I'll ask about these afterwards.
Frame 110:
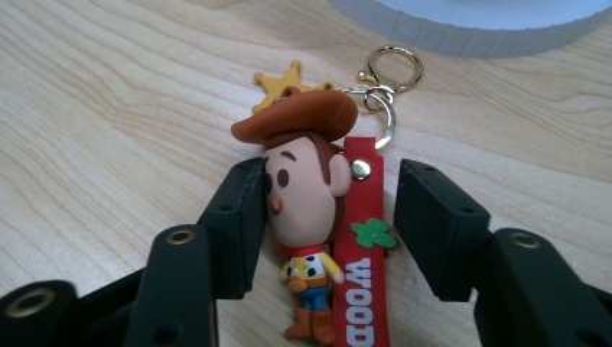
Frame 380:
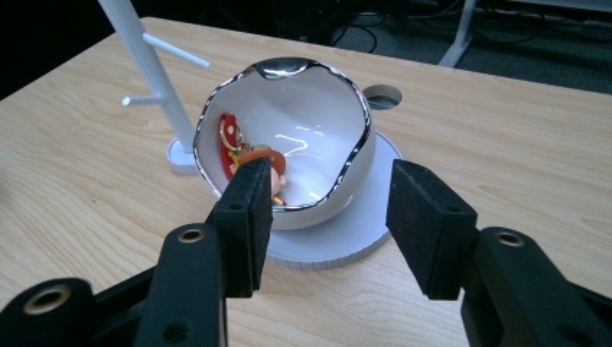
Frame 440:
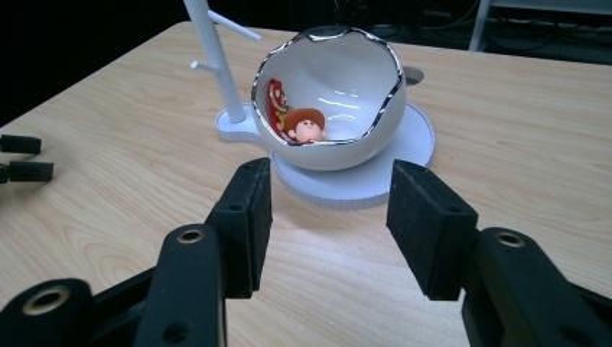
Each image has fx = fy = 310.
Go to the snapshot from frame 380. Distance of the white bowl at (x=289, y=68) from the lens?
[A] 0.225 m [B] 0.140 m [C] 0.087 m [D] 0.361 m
[A] 0.225 m
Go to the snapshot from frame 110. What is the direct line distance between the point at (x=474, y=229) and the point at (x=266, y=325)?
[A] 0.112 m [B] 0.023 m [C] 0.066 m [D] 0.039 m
[C] 0.066 m
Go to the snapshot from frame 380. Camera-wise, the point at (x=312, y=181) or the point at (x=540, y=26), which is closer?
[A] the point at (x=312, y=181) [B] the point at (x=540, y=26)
[A] the point at (x=312, y=181)
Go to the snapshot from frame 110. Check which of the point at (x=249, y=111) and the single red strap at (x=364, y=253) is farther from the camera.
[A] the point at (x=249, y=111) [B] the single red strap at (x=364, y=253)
[A] the point at (x=249, y=111)
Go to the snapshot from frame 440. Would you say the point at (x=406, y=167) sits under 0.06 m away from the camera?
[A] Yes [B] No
[B] No
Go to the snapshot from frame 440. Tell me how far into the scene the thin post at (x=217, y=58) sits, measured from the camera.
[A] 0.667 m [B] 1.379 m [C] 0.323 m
[C] 0.323 m
